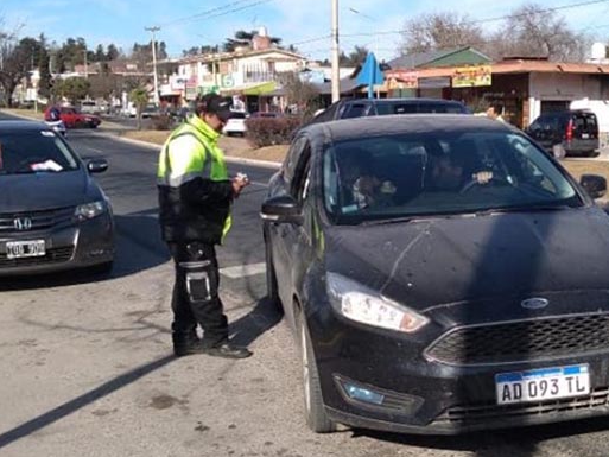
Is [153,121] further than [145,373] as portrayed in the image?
Yes

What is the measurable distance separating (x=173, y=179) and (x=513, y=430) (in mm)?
2844

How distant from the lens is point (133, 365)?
6455 mm

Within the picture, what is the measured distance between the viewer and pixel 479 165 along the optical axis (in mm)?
5686

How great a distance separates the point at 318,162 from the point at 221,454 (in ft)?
6.32

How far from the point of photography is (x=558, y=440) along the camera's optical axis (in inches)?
180

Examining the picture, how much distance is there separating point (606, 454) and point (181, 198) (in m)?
3.22

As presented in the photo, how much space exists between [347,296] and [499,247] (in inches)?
32.2

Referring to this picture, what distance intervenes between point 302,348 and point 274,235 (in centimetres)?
214

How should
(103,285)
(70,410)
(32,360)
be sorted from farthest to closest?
1. (103,285)
2. (32,360)
3. (70,410)

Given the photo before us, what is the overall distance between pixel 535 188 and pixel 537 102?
40.1 m

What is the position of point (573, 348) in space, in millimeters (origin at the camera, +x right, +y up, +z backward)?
(1180, -527, -4130)

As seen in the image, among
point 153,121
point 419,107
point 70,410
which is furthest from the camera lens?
point 153,121

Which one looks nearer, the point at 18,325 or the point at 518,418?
the point at 518,418

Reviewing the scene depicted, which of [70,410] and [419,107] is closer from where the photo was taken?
[70,410]

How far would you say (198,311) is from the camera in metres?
6.45

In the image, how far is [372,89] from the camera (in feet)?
85.6

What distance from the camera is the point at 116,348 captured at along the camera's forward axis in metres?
6.91

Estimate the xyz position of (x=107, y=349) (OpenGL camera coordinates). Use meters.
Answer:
(-1.37, -0.85, -6.88)

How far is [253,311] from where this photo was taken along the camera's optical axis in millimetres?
7944

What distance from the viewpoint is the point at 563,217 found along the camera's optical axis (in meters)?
5.08

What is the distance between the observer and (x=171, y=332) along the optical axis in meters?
7.05

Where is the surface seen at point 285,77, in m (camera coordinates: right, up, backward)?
(-1.23, 10.04, -64.38)
